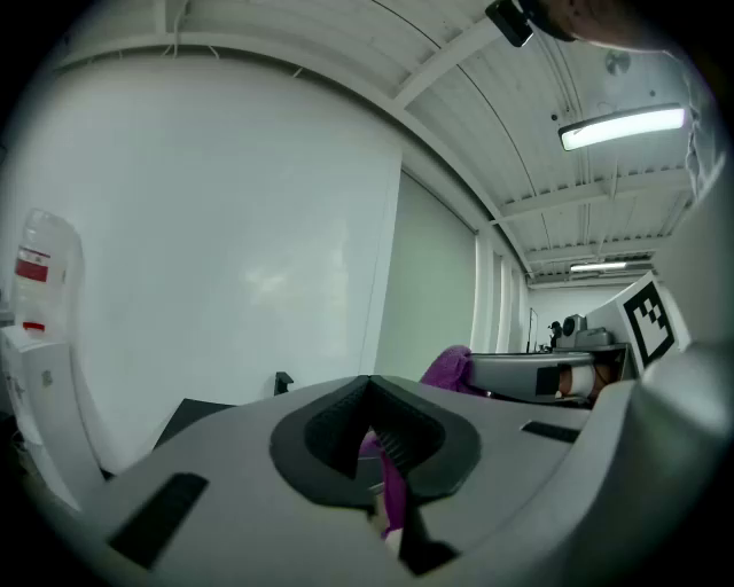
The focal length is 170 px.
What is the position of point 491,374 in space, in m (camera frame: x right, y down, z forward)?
(0.104, 0.068, 0.120)

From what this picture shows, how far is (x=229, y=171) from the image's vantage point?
56.2 centimetres

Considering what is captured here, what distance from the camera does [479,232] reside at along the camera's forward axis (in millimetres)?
2147

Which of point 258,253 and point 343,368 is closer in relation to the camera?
point 258,253

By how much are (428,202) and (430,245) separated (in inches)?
18.97

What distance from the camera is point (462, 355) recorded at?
14.1 cm

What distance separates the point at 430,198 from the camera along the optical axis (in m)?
1.615

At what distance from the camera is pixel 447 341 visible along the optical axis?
163.8 cm

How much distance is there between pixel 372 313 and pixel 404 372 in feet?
2.231

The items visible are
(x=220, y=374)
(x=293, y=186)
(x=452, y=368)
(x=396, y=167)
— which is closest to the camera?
(x=452, y=368)

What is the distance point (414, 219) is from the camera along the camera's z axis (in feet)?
4.744

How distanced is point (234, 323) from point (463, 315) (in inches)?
81.63

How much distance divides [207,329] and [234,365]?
17.9 cm

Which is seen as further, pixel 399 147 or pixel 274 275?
pixel 399 147

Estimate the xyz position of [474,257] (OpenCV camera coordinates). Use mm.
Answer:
(1434, -487, 2088)

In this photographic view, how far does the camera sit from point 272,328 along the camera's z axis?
0.665m

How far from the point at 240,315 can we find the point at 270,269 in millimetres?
225

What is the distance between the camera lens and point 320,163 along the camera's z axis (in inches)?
31.55

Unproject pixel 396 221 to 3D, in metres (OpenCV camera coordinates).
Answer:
(0.231, -0.576, 1.319)

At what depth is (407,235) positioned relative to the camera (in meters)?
1.381

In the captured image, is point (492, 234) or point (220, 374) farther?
point (492, 234)

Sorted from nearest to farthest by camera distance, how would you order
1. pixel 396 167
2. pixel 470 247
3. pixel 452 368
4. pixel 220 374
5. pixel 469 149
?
pixel 452 368 < pixel 220 374 < pixel 396 167 < pixel 469 149 < pixel 470 247

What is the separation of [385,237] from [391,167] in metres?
0.581
